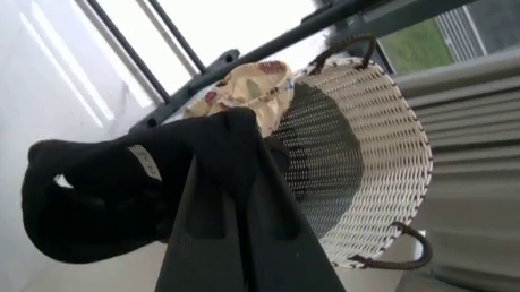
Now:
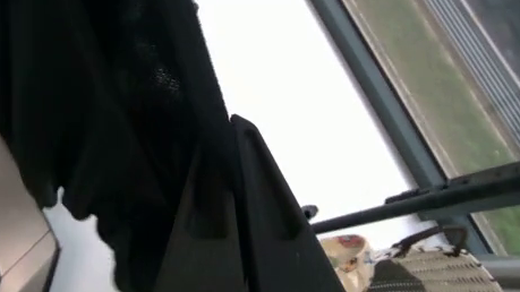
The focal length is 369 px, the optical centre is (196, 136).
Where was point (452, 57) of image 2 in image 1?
out of view
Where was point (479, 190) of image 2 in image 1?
out of view
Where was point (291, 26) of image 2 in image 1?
out of view
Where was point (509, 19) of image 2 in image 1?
out of view
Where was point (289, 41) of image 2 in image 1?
out of view
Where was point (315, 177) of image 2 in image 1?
[235, 20]
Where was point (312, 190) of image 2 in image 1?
[232, 34]
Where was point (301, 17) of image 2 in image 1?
out of view
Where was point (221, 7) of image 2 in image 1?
out of view
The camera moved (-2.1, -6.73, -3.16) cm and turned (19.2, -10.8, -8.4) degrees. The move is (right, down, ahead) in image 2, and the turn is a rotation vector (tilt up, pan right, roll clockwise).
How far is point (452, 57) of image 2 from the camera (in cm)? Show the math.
Same point in image 1: out of view, so can't triangulate
Estimated depth ≈ 115.8 cm
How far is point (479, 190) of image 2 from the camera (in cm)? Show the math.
Same point in image 1: out of view, so can't triangulate
Estimated depth ≈ 50.0 cm
